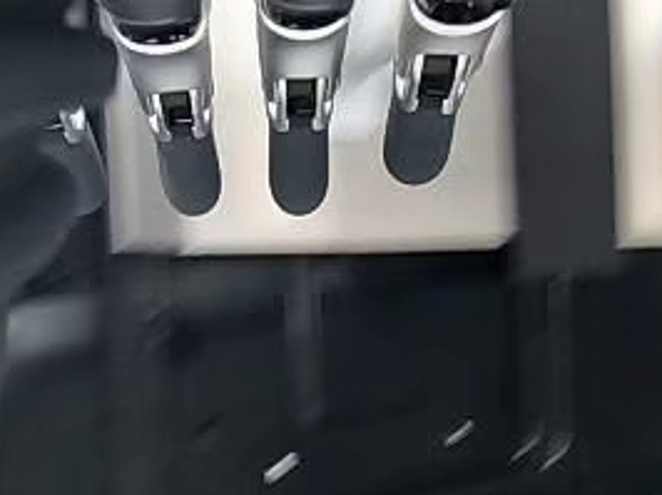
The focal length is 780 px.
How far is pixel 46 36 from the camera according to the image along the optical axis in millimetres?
58

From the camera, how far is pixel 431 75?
14.7 cm

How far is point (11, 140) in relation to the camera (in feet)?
0.194

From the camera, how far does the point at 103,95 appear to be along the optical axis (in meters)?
0.068

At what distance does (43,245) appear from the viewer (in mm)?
65
